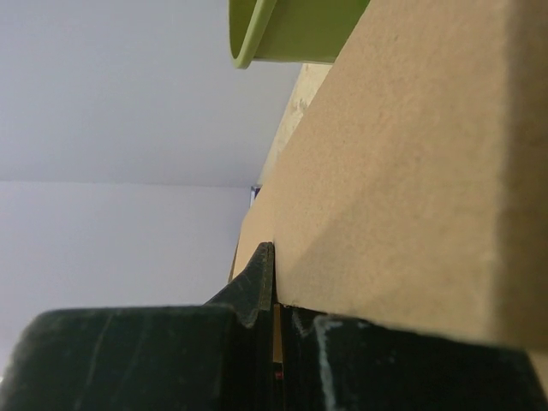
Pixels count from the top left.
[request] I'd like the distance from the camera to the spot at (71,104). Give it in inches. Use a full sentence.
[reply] In camera coordinates, the spot at (71,104) has a depth of 26.2 in.
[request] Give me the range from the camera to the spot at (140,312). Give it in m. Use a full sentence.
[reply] The camera is separated from the spot at (140,312) by 0.034 m.
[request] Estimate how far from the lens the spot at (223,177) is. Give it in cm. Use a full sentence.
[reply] The spot at (223,177) appears at a camera distance of 96.5 cm.
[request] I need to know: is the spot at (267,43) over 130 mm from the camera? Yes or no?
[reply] Yes.
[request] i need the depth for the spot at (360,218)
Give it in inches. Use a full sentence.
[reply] The spot at (360,218) sits 2.7 in from the camera.
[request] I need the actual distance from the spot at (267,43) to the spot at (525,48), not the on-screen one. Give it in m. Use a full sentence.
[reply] The 3D distance between the spot at (267,43) and the spot at (525,48) comes to 0.285 m.
